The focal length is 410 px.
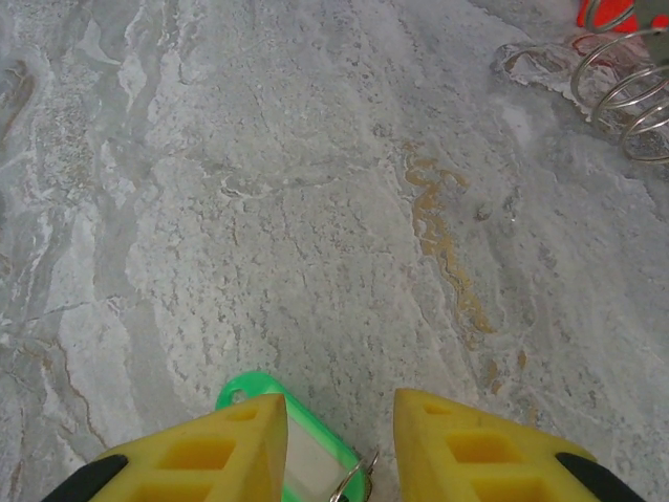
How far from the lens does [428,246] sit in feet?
0.429

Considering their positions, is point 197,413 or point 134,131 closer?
point 197,413

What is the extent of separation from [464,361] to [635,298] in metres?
0.053

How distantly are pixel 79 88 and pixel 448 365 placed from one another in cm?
19.0

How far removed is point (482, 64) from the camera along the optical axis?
15.6 centimetres

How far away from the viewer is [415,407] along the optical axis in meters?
0.078

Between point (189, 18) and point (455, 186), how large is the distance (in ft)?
0.481

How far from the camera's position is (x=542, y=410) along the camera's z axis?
10.9cm

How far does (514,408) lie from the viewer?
110mm

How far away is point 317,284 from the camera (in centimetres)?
13.1

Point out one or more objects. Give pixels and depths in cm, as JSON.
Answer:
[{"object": "green key", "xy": [308, 451], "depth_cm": 11.2}]

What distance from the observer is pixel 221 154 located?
0.155 m

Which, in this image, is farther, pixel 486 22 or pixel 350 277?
pixel 486 22

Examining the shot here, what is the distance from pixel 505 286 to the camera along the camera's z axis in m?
0.123

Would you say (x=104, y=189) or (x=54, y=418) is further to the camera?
(x=104, y=189)

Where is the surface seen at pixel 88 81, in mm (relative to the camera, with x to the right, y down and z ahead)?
(-109, -75, 180)

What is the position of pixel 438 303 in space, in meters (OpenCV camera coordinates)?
(0.031, 0.016, 0.123)
